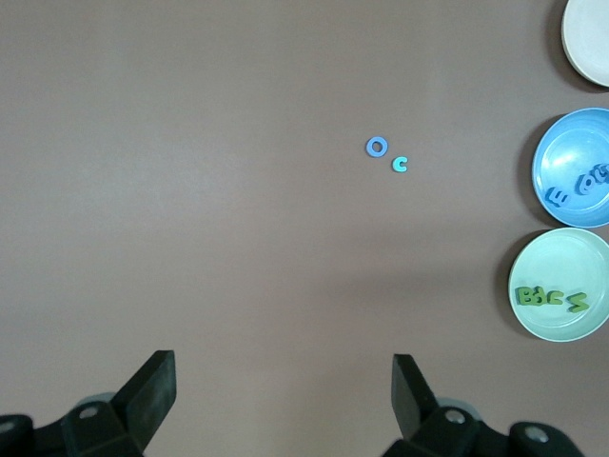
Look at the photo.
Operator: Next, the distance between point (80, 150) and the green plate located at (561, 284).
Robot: about 84.8 cm
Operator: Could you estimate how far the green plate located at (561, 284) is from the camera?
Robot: about 64.9 cm
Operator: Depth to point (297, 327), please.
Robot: about 63.3 cm
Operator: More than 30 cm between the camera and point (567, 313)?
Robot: yes
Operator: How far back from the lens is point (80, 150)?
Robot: about 58.7 cm
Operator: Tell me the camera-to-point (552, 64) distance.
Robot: about 62.0 cm
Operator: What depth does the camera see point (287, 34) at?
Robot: about 59.0 cm
